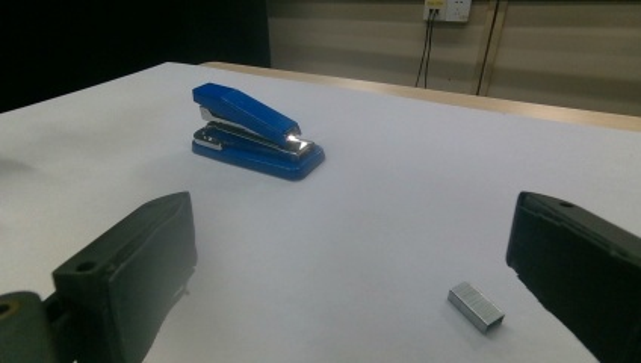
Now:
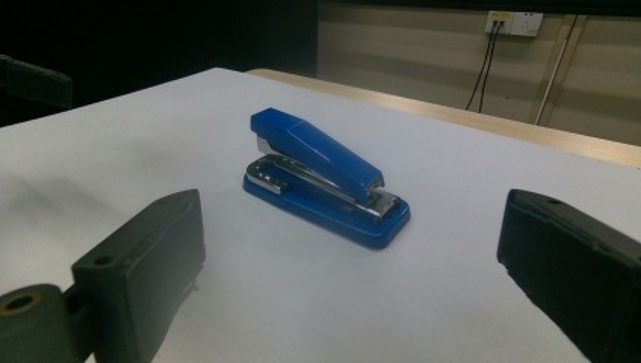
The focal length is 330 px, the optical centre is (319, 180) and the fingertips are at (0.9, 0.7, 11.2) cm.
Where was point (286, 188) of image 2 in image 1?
[226, 145]
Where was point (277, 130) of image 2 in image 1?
[215, 98]
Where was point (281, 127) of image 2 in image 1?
[218, 96]
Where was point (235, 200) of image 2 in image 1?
[184, 160]
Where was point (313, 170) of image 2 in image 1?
[245, 126]
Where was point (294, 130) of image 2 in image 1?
[228, 98]
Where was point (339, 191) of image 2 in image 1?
[267, 141]
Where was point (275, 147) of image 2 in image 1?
[215, 113]
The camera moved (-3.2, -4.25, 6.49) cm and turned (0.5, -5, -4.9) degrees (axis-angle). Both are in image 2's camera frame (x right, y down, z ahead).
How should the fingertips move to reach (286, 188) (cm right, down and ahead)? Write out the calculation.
Match in image 1: (226, 145)
Lens distortion: small
Without the rotation = (226, 145) rotated by (-0.5, 5, 4.9) degrees = (260, 142)
Shift in y = 142 − 188 = -46 px
Pixels from centre = 142 − 180 = -38 px
Depth = (focal length × move down − pixels from centre × move ahead) / shift = (330 × (-4.25) − (-38) × 6.49) / (-46) = (-1402.5 − (-246.62)) / (-46) = -1155.88 / (-46) = 25.1 cm
Right of the camera = (x − centre x) × depth / focal length = (286 − 319) × 25.1 / 330 = -2.5 cm
Down from the camera = (y − centre y) × depth / focal length = (188 − 180) × 25.1 / 330 = 0.6 cm
Offset = (right, down, depth) − fingertips = (-2.5, 0.6, 25.1) − (0.9, 0.7, 11.2) = (-3.4, -0.1, 13.9) cm
If I closed now, would that point be between the fingertips? no
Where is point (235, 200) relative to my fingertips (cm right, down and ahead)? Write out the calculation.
Match in image 1: (184, 160)
Lens distortion: small
Without the rotation = (184, 160) rotated by (-0.5, 5, 4.9) degrees = (219, 154)
Shift in y = 154 − 200 = -46 px
Pixels from centre = 154 − 180 = -26 px
Depth = (focal length × move down − pixels from centre × move ahead) / shift = (330 × (-4.25) − (-26) × 6.49) / (-46) = (-1402.5 − (-168.74)) / (-46) = -1233.76 / (-46) = 26.8 cm
Right of the camera = (x − centre x) × depth / focal length = (235 − 319) × 26.8 / 330 = -6.8 cm
Down from the camera = (y − centre y) × depth / focal length = (200 − 180) × 26.8 / 330 = 1.6 cm
Offset = (right, down, depth) − fingertips = (-6.8, 1.6, 26.8) − (0.9, 0.7, 11.2) = (-7.7, 0.9, 15.6) cm
If I closed now, would that point be between the fingertips? no
